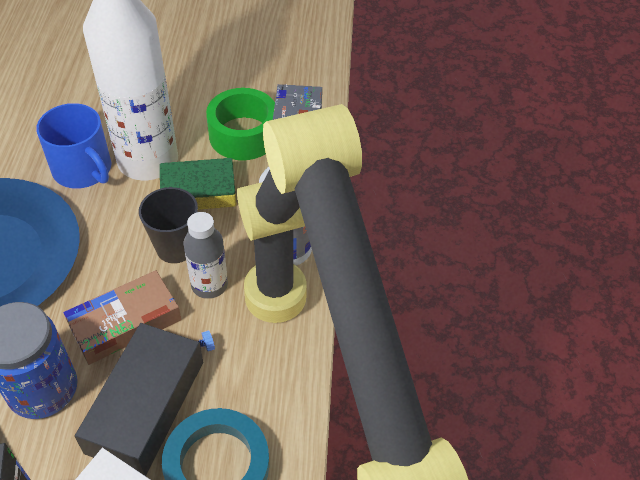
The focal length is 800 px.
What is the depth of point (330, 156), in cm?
61.5
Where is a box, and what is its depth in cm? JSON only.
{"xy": [121, 315], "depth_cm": 94.9}
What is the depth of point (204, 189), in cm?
107.4
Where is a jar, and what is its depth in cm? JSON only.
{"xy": [33, 362], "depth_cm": 81.8}
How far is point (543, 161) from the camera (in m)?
2.145
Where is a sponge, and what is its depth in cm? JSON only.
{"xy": [202, 181], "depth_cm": 108.3}
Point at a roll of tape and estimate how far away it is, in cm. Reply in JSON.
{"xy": [236, 109], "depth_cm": 119.1}
